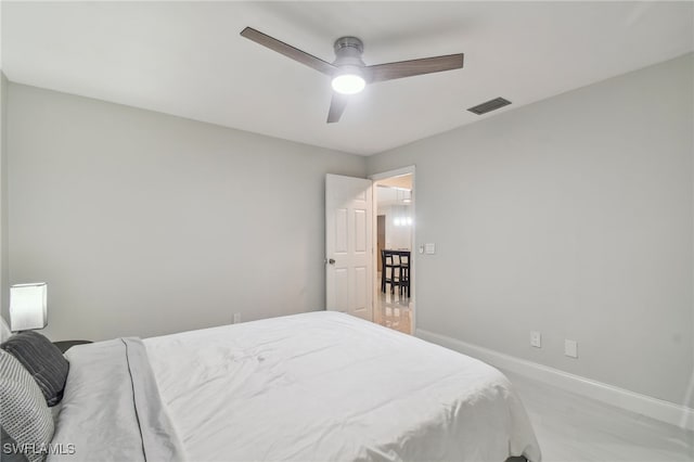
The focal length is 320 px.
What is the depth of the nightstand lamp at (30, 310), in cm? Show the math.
Opposite edges: (28, 283), (28, 330)
True size ≈ 31.8 cm
Apparent size = 330 − 283 = 47 px
Distance from the camera = focal length × true size / apparent size = 320 × 31.8 / 47 = 216.5 cm
